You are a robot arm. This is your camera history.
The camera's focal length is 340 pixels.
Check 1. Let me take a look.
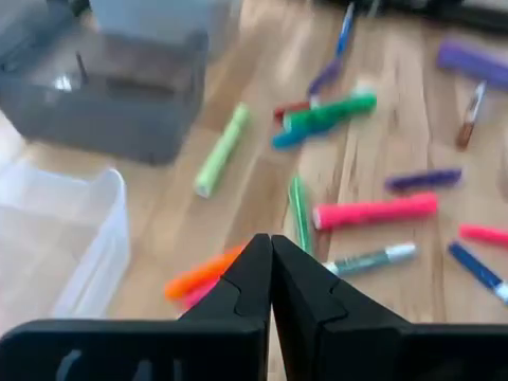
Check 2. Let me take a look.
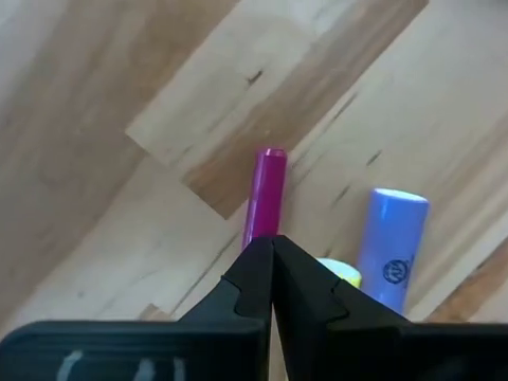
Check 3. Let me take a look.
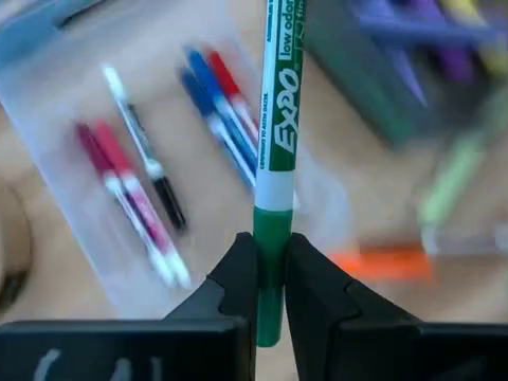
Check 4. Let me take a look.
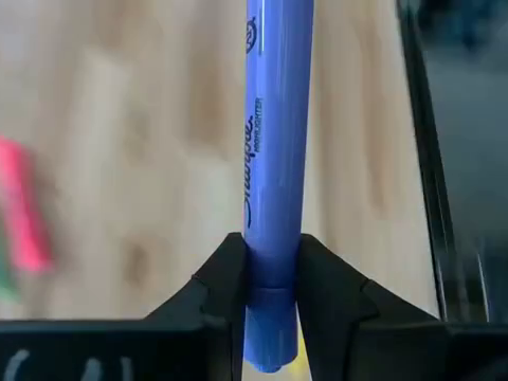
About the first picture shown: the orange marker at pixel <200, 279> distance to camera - 265 millimetres
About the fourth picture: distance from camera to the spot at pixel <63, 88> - 316 millimetres
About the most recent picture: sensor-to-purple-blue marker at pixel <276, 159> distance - 82 millimetres
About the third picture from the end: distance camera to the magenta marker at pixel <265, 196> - 111 millimetres
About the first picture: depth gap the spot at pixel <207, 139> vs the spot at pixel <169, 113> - 80 millimetres
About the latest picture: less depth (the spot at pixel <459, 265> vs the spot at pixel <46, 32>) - the spot at pixel <459, 265>
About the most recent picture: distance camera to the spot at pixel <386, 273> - 280 millimetres
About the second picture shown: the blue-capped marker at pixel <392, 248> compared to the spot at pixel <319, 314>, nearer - the spot at pixel <319, 314>
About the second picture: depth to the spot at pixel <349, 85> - 113 millimetres
